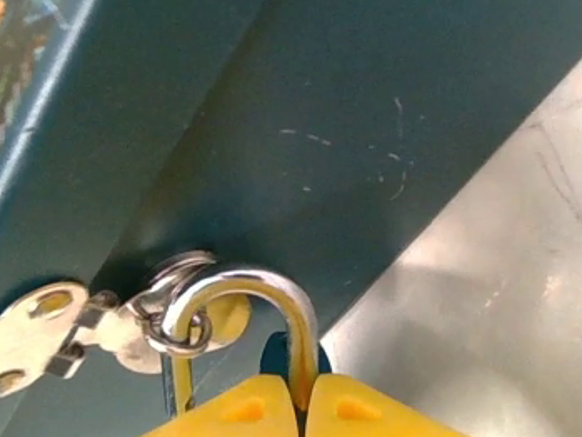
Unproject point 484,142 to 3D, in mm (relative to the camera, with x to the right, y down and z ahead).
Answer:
(30, -12, 100)

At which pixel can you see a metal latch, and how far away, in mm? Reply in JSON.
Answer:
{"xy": [19, 346], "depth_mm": 76}

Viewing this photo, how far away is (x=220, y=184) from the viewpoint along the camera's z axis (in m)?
0.080

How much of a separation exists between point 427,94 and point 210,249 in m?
0.035

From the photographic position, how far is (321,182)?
0.291 feet

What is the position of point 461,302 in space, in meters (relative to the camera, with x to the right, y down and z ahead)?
(0.028, 0.014, 0.109)

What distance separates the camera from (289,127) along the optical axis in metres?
0.077

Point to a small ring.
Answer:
(170,324)

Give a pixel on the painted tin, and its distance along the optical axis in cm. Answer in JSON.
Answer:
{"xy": [432, 15], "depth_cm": 7.4}

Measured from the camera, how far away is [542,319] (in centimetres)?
9.9

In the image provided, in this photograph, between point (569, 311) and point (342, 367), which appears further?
point (342, 367)

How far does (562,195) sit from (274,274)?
4.5cm

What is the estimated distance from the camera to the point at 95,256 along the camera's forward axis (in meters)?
0.073

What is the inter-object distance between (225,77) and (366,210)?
0.040 meters

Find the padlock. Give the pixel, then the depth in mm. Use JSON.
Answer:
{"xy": [259, 284], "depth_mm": 86}

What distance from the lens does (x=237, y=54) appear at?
66 millimetres

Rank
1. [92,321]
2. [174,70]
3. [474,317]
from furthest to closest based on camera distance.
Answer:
[474,317]
[92,321]
[174,70]

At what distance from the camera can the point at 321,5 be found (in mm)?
66

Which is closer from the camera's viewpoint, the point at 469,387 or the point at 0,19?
the point at 0,19

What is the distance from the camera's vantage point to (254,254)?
0.095 metres
